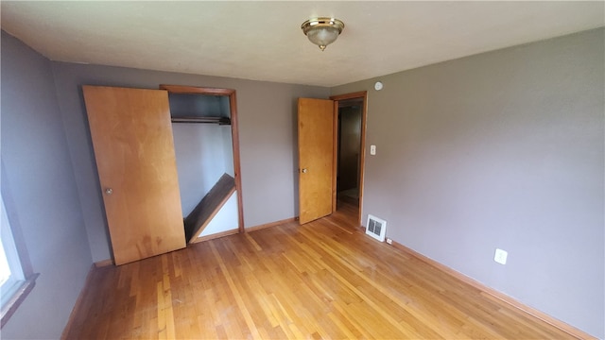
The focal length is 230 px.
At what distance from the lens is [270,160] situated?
3277mm

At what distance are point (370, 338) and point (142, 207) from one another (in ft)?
8.29

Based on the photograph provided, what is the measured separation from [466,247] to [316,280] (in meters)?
1.46

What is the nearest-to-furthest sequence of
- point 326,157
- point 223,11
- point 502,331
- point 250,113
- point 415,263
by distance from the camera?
point 223,11
point 502,331
point 415,263
point 250,113
point 326,157

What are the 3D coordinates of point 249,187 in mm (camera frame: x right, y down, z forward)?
(-743, 243, 3174)

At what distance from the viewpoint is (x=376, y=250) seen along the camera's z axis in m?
2.74

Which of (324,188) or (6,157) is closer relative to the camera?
(6,157)

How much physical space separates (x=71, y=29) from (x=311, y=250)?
2.73 meters

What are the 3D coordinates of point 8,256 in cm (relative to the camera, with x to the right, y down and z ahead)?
(-149, 44, 116)

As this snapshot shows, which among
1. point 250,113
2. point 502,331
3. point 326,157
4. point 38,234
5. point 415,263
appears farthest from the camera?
point 326,157

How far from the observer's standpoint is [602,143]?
143 cm

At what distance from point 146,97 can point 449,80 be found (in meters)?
2.96

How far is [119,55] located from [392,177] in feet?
9.63

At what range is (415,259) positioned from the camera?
2.55 m

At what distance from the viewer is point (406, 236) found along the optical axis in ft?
8.85

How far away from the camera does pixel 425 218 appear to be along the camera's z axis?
8.09 feet

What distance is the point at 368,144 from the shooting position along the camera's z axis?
3025 millimetres

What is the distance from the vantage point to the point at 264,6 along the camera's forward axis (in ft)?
3.69

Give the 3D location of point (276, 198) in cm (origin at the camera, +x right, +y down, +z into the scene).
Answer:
(-39, 43, 344)

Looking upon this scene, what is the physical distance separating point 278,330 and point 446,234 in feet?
5.99

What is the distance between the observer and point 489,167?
1940 millimetres

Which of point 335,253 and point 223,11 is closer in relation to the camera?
point 223,11

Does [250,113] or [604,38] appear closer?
[604,38]
